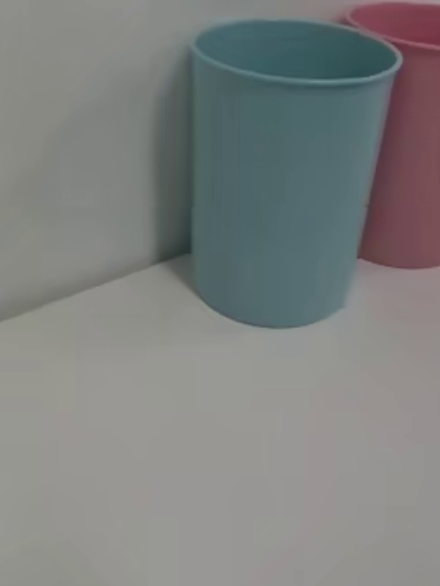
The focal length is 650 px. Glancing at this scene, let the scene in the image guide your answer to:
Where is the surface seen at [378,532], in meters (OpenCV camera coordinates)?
(0.095, 0.142, 0.408)

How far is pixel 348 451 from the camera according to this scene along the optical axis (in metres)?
0.456

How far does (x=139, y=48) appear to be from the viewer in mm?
498

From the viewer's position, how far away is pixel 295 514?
0.416 meters

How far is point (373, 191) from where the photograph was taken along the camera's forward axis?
60.1 centimetres

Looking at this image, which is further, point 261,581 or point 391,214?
point 391,214

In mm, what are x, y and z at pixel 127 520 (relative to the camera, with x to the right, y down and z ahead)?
(-56, 136, 410)

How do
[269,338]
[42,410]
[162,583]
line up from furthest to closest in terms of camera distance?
[269,338]
[42,410]
[162,583]

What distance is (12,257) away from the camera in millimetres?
536

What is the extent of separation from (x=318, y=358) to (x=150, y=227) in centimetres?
19.6

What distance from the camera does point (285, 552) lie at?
1.301 feet

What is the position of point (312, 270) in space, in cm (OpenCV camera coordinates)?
(7.5, -1.9, 52.7)

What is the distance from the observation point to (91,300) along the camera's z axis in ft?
1.894

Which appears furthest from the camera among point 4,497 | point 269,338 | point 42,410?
point 269,338

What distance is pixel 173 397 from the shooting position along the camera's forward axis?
0.492 meters

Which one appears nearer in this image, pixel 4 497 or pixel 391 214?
pixel 4 497

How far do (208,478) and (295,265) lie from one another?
0.177m

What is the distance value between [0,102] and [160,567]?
328 millimetres

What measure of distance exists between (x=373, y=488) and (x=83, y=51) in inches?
14.58

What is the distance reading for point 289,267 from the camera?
1.704 feet

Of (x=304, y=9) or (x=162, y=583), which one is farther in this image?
(x=304, y=9)

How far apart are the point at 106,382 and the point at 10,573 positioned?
15.1cm

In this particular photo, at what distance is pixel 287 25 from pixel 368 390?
31.4 cm
